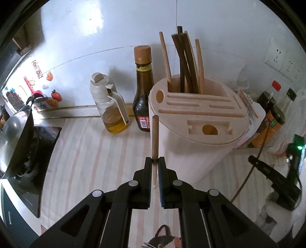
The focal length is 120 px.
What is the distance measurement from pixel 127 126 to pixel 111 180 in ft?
0.56

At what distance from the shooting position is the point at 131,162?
30.1 centimetres

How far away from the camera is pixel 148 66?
0.20 meters

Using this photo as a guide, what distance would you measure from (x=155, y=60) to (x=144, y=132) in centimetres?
20.7

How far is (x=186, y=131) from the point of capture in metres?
0.11

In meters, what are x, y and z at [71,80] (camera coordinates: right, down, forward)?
(-0.259, -0.158, 0.277)

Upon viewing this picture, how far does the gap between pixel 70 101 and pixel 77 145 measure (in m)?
0.17

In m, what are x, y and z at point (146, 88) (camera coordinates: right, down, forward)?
(-0.015, -0.089, 0.237)

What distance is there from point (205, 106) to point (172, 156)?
7.6 centimetres

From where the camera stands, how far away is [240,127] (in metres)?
0.11

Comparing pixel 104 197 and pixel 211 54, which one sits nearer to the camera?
pixel 104 197

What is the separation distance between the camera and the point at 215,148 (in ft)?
0.34

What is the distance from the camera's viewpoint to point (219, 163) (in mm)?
286

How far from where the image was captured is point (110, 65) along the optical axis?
9.78 inches

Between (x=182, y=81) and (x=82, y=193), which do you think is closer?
(x=182, y=81)

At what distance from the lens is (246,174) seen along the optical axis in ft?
0.84

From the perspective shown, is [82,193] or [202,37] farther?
[82,193]
